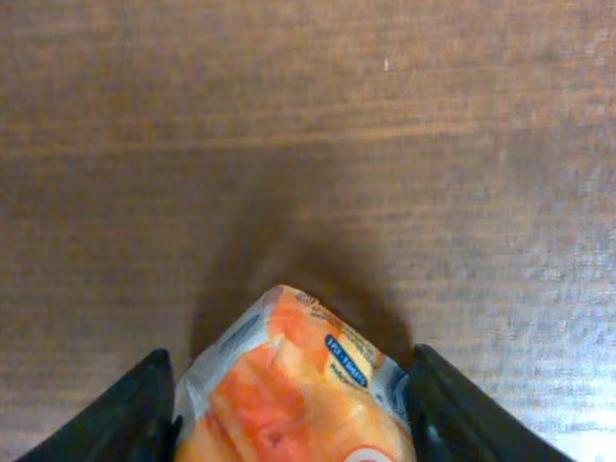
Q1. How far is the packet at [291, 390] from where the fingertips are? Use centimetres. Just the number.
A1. 2.0

